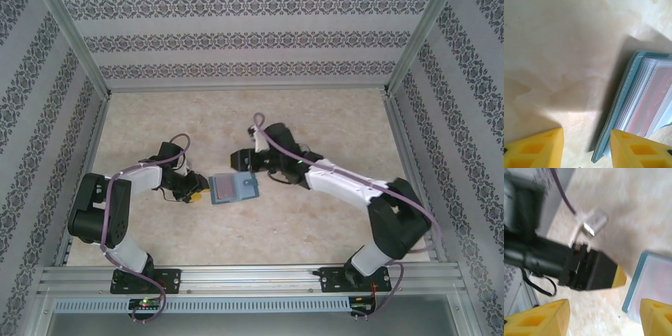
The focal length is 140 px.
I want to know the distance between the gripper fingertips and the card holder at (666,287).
124 millimeters
